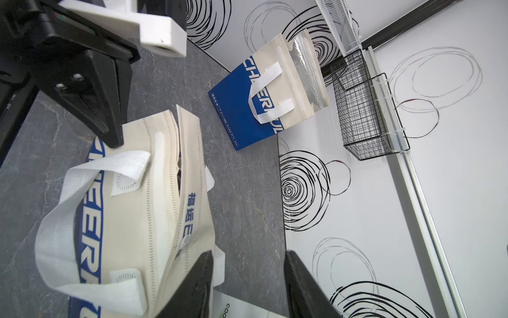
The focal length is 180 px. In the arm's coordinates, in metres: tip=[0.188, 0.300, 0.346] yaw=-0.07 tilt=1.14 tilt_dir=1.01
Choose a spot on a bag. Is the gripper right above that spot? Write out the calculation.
Bag: pixel (154, 193)
Going straight down, the gripper lands at: (177, 256)
Offset right in the image ≈ -0.027 m
Offset up in the image ≈ 0.045 m
Image right, in the arm's axes = (cos(yaw), sin(yaw)) = (cos(-0.07), sin(-0.07)) = (0.998, -0.070)
Image up, in the arm's axes = (-sin(yaw), cos(yaw)) = (0.070, 0.998)
Move = offset right × image right + offset up × image up = -0.027 × (0.998, -0.070) + 0.045 × (0.070, 0.998) = (-0.024, 0.047) m
New position = tip + move = (0.188, 0.300) + (-0.024, 0.047) = (0.164, 0.347) m
Length of the move = √((-0.024)² + 0.047²) = 0.053 m
Lined up (within 0.02 m)? 0.053 ≥ 0.02, so no
